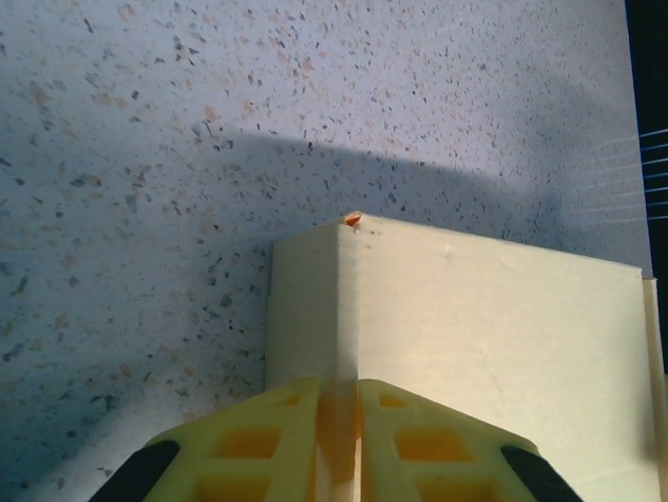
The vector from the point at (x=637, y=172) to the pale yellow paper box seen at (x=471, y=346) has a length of 49.7 centimeters.
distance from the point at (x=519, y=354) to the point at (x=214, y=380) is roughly 9.9 centimeters
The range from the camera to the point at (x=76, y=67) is 9.4 centimeters.
